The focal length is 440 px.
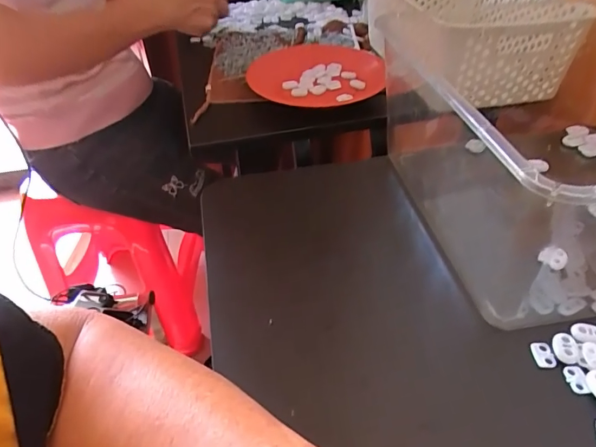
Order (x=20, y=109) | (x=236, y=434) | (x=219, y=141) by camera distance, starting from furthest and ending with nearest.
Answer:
(x=20, y=109) → (x=219, y=141) → (x=236, y=434)

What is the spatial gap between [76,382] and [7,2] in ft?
1.842

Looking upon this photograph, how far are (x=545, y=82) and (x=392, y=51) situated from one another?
0.769 feet

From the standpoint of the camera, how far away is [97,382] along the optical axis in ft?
0.782

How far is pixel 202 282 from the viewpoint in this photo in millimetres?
1384

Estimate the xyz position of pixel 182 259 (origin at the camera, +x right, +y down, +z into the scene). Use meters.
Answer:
(-0.348, 0.109, 1.305)

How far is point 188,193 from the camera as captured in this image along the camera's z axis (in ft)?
2.707

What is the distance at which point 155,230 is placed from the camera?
1.014 m

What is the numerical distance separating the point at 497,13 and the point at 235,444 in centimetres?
50.9

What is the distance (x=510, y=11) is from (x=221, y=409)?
1.636 feet

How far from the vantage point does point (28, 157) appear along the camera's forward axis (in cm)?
81.4

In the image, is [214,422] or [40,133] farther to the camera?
[40,133]

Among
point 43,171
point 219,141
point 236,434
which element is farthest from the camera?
point 43,171

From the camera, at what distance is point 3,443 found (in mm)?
217

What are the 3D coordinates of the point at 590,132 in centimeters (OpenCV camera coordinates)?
(34.5, -10.7, 51.7)

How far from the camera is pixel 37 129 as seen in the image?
2.526 feet

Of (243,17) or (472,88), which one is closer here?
(472,88)

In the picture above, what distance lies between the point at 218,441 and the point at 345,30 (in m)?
0.733

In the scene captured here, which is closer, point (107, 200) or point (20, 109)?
point (20, 109)

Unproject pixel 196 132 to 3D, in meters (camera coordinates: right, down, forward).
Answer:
(-0.130, -0.117, 0.560)

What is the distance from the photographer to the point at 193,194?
32.66 inches

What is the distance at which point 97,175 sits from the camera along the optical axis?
817mm

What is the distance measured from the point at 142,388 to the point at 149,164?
63.5cm
